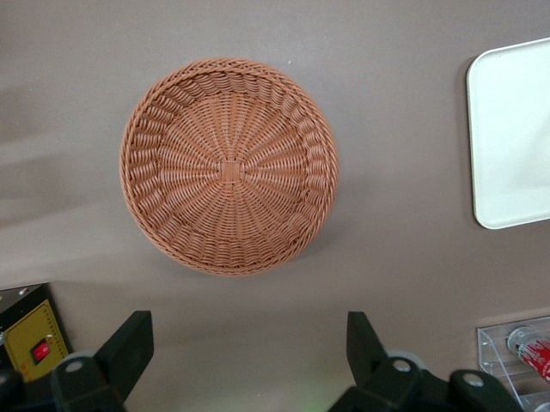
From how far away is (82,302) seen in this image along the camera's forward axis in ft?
1.798

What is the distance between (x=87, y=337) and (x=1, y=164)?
307 mm

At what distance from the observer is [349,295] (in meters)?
0.554

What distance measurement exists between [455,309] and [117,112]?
24.56 inches

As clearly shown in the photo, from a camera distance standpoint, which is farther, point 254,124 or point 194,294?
point 194,294

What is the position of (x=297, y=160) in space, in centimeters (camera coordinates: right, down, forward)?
(3.0, -7.3, 48.6)

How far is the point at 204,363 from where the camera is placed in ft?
1.906

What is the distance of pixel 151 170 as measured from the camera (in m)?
0.479

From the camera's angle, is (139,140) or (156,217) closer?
(139,140)

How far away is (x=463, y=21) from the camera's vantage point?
1.498ft

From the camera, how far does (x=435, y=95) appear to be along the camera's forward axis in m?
0.479

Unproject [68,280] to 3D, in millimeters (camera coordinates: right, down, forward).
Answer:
(-339, 113, 538)

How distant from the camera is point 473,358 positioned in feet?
1.933

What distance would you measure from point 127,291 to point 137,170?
0.701 feet

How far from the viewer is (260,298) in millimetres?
552

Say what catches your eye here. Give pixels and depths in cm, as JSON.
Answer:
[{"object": "round reddish-brown wicker basket", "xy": [230, 166], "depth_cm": 48.9}]

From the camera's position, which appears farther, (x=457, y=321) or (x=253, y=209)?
(x=457, y=321)

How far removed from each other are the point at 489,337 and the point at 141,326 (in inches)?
25.02
